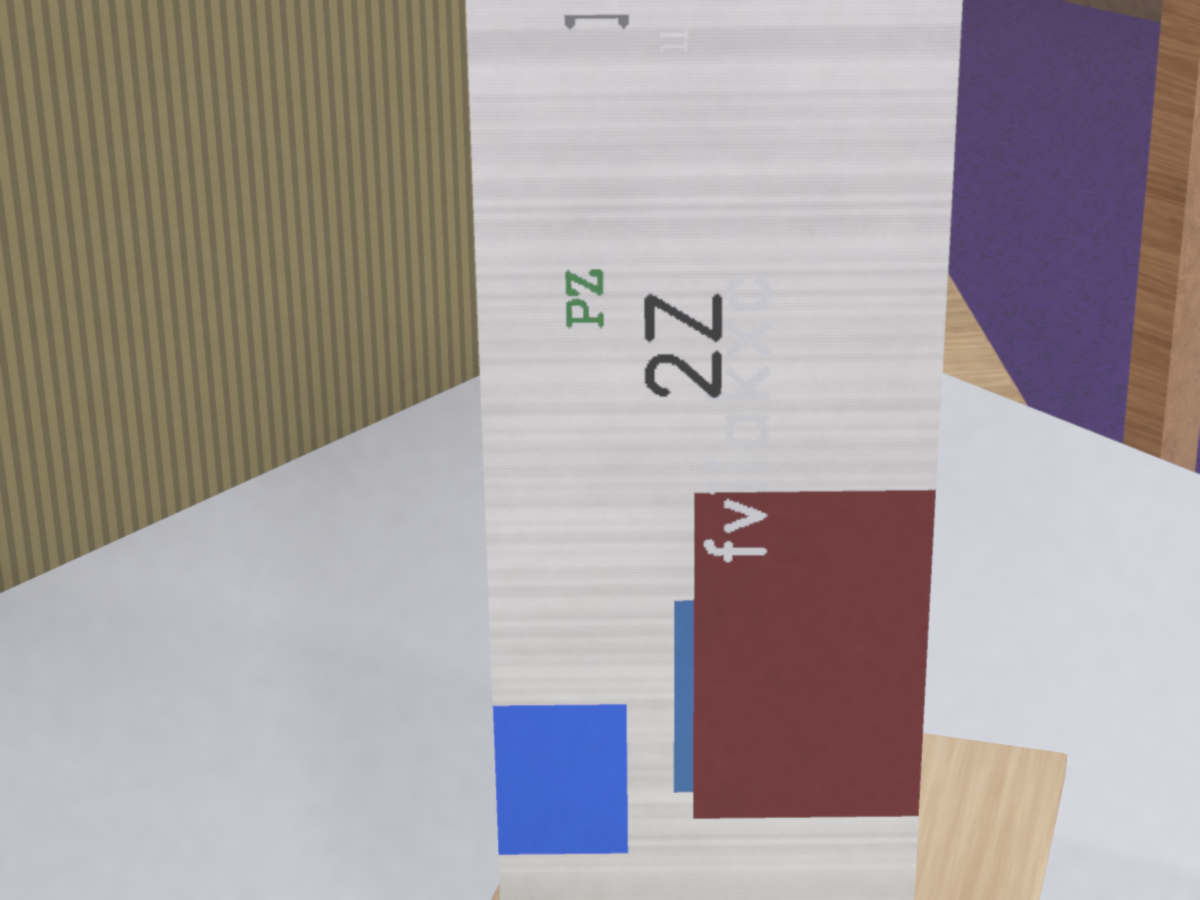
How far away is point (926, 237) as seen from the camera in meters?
0.424

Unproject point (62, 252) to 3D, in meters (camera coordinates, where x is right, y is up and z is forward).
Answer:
(-0.234, 0.086, 1.187)

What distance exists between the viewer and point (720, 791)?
475 mm

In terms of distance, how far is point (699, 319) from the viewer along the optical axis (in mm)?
431

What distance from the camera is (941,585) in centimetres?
122.2

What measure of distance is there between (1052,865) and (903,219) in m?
0.661

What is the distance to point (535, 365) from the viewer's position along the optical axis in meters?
0.435

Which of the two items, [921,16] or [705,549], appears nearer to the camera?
[921,16]

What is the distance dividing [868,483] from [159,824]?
678 millimetres

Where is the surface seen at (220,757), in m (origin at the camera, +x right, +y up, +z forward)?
(-0.155, -0.125, 1.112)

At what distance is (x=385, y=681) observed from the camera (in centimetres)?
115.9

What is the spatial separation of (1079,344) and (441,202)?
231.0 cm

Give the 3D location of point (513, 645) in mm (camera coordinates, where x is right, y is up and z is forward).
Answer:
(-15, -33, 460)

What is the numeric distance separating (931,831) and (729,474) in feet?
0.476

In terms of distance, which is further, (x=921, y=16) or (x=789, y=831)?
(x=789, y=831)

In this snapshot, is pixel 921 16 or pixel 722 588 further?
pixel 722 588

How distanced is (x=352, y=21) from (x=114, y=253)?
0.160 m

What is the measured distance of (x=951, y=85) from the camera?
41.2 centimetres

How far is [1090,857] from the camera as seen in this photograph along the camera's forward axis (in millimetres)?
1046

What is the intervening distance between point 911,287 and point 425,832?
671mm

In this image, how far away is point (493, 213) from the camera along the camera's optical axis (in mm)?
422
